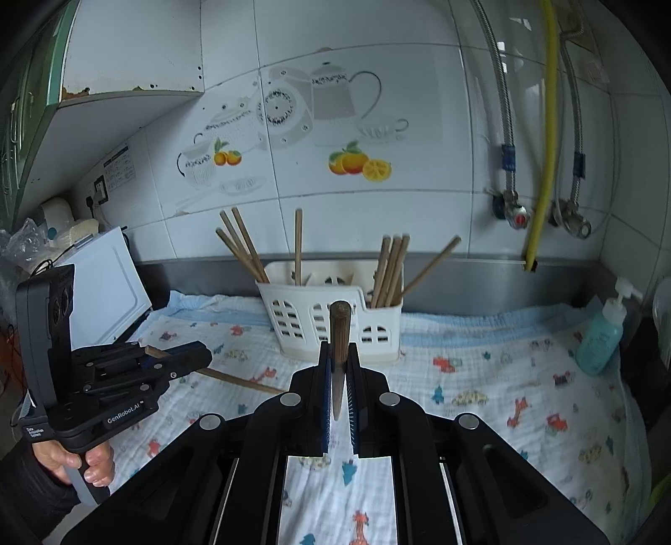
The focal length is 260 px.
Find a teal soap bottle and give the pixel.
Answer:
[601,335]

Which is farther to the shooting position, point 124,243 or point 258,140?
point 124,243

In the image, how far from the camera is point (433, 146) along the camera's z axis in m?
0.330

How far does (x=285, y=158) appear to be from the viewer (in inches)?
15.48

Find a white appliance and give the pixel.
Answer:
(105,289)

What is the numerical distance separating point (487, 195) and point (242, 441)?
0.437m

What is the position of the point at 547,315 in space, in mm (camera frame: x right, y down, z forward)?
(409, 58, 371)

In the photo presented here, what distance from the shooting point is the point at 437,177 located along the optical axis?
1.165ft

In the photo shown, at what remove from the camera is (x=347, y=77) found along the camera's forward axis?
30.1cm

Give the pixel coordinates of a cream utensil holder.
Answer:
[316, 306]

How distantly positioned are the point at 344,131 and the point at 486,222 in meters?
0.275

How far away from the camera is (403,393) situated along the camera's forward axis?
1.045ft

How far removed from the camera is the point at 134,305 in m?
0.524

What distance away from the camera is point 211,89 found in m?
0.339

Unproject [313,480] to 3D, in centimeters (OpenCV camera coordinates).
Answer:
(-2.4, 21.6, 22.6)

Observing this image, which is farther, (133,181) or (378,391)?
(133,181)

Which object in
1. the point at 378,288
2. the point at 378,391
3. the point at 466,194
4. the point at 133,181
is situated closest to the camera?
the point at 378,391

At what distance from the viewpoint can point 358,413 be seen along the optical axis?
0.074 m

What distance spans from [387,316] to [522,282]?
0.913 ft

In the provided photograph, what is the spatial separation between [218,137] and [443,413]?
22.65 inches
